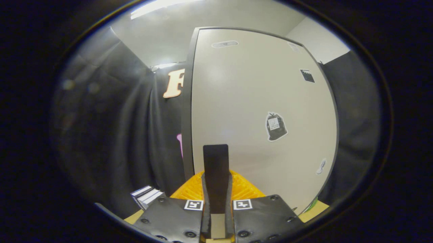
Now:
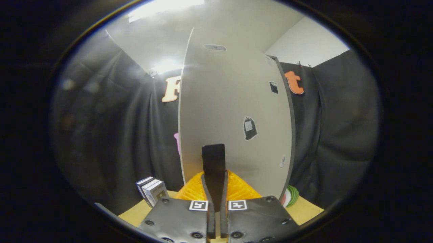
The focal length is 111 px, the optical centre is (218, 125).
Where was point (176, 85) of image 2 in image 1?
[179, 79]
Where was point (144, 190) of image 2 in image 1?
[141, 203]
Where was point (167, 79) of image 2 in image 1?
[170, 73]
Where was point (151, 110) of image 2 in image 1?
[151, 108]
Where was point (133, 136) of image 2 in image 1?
[130, 136]
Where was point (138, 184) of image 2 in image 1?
[133, 195]
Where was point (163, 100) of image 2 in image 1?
[164, 95]
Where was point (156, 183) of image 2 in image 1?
[154, 195]
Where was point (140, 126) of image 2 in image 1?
[138, 125]
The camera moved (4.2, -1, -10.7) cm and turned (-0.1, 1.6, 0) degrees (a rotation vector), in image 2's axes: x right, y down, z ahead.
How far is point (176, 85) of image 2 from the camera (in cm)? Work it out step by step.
In image 1: (179, 79)
Lens distortion: too large to triangulate
Depth ≈ 78.5 cm
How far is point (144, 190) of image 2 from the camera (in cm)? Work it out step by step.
In image 1: (141, 203)
Lens distortion: too large to triangulate
Depth ≈ 29.5 cm
